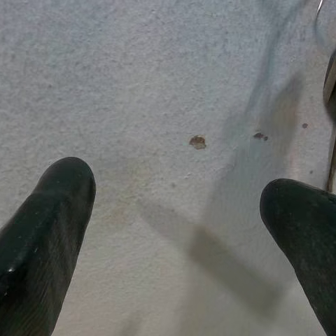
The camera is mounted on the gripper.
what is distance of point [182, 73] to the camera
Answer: Approximately 13.1 cm.
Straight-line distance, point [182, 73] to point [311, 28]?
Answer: Just about 7.1 cm.
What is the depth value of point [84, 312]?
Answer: Approximately 18.9 cm.
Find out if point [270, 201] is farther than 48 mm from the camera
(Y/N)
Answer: Y
